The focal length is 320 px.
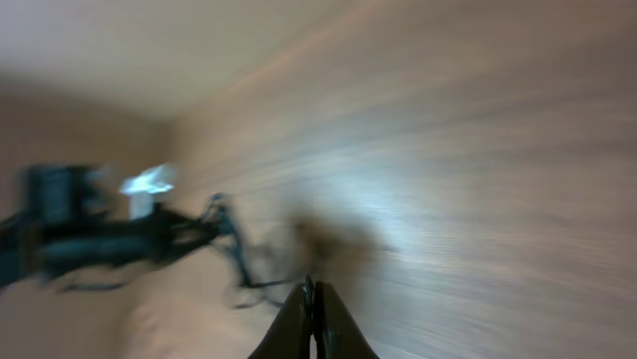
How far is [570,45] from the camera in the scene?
278 mm

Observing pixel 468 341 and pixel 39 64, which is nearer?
pixel 468 341

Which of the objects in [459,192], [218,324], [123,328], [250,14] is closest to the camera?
[459,192]

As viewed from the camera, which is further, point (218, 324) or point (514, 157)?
point (218, 324)

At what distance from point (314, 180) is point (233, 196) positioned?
9.55 inches

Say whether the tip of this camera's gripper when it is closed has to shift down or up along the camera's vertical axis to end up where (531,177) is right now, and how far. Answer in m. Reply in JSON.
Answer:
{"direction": "up", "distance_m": 0.036}

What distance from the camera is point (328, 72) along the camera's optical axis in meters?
0.52

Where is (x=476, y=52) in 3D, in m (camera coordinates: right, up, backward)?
(0.171, 0.134, -0.341)

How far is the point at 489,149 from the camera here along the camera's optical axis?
0.31 m

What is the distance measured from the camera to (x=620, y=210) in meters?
0.23

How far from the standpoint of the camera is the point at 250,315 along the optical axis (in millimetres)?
537

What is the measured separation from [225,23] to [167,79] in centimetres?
30.1

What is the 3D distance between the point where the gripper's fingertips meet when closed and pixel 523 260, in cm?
25.1

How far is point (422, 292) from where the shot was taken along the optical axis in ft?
1.08

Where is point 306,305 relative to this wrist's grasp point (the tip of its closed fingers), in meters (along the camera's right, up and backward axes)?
(-0.002, 0.004, 0.017)

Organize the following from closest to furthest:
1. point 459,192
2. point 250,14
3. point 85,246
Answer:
point 459,192, point 85,246, point 250,14

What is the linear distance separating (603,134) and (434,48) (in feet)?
0.65

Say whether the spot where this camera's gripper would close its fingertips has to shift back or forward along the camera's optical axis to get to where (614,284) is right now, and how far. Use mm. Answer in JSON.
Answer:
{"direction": "forward", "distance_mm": 133}

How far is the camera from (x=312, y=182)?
49.2 cm

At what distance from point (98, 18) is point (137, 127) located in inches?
18.14

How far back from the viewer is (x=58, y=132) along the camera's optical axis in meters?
0.89

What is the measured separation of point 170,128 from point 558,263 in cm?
108.8

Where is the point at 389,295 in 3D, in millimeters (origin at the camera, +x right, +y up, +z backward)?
(82, -129, -356)

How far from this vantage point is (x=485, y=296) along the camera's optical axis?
286 mm

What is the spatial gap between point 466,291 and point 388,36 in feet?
1.09

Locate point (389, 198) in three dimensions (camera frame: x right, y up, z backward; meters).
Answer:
(0.088, -0.024, -0.383)

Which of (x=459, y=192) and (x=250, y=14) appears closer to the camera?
(x=459, y=192)
